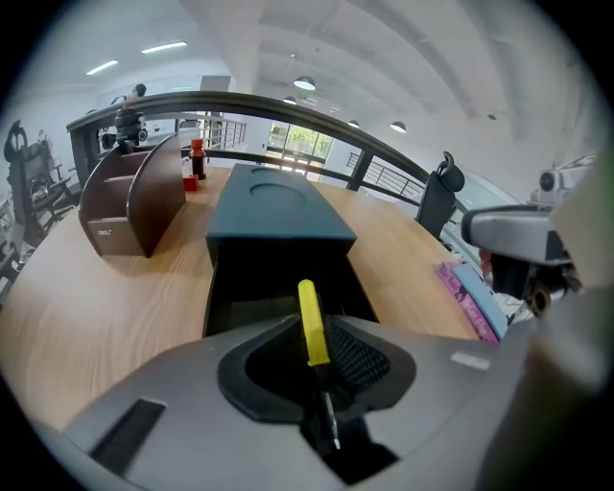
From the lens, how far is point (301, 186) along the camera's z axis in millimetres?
245

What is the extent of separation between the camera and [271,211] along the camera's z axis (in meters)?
0.151

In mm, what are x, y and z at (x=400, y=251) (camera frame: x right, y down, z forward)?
(223, 18, 316)

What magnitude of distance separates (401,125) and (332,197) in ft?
16.774

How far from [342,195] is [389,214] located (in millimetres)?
201

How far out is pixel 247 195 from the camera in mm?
165

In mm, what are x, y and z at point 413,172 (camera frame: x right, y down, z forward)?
(667, -459, 740)

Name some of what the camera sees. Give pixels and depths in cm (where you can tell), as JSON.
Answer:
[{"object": "container", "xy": [279, 206], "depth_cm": 16.5}, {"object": "tabletop", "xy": [116, 298]}, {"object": "organiser", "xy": [129, 206]}, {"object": "screwdriver", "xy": [309, 321], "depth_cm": 9.7}]

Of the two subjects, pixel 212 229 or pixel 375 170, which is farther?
pixel 375 170

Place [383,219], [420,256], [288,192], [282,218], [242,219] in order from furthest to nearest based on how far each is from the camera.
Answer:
[383,219] → [420,256] → [288,192] → [282,218] → [242,219]

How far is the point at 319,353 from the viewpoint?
8.6 cm

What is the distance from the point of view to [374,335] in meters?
0.061

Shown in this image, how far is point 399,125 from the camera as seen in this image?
3.150m

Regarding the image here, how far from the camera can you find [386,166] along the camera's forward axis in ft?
16.349

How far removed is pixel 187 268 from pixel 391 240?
0.421 m

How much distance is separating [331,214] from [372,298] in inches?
5.16

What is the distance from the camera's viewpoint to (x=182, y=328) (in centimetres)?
9.6

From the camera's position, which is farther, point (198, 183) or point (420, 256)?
point (420, 256)
